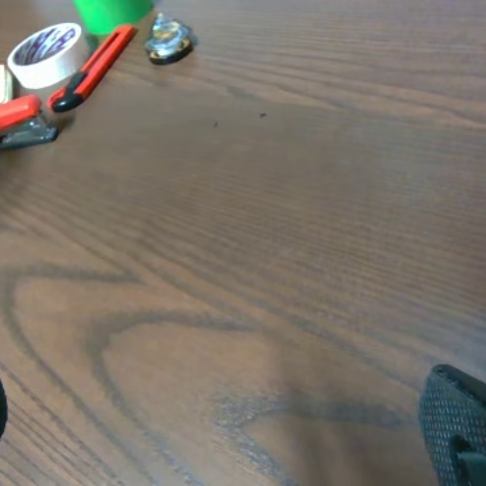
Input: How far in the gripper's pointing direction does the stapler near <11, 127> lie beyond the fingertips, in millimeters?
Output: Roughly 330mm ahead of the tips.
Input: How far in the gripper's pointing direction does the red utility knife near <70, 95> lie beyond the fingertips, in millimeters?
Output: Roughly 374mm ahead of the tips.
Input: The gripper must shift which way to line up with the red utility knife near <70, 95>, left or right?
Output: Easy: left.
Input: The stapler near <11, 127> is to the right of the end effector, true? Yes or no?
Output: no
